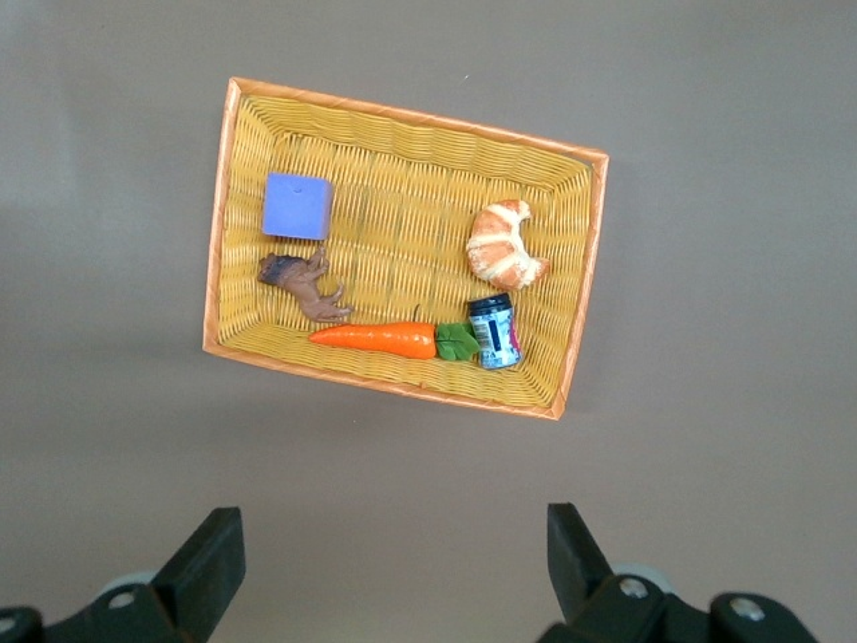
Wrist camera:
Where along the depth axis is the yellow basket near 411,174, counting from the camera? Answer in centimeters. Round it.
Estimated at 58 centimeters.

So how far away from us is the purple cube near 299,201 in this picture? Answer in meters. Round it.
Roughly 0.52 meters.

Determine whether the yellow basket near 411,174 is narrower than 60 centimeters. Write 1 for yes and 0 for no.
1

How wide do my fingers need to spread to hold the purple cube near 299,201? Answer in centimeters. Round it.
I'd estimate 7 centimeters.

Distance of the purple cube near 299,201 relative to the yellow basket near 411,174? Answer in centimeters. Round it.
Roughly 13 centimeters in a straight line.

